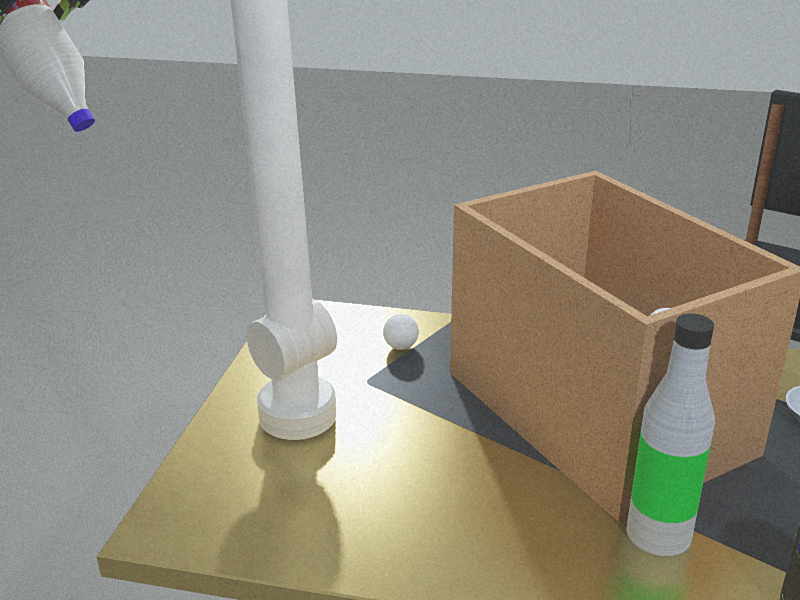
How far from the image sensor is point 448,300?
305.5 cm

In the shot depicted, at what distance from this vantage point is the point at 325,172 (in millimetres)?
4085

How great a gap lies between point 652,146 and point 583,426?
3701mm

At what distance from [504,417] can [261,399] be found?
269 mm

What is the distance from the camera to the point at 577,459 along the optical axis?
0.921 m

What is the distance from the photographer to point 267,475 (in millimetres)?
951

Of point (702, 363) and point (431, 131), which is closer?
point (702, 363)

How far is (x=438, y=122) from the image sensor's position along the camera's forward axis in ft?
15.381

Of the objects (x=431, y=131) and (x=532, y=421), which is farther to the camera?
(x=431, y=131)

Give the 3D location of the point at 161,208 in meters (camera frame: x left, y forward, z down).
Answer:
(0.968, 3.743, -0.371)

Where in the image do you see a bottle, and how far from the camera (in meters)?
(674,445), 0.787 meters

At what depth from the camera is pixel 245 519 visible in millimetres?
894

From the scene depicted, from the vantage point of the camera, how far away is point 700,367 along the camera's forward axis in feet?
2.512

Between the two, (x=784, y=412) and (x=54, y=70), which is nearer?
(x=784, y=412)

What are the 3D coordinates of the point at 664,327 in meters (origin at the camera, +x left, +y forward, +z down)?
(-0.228, 0.794, 0.024)

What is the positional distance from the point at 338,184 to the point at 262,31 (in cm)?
316.0

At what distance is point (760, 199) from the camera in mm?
2300

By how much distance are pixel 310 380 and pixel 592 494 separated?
0.316 meters
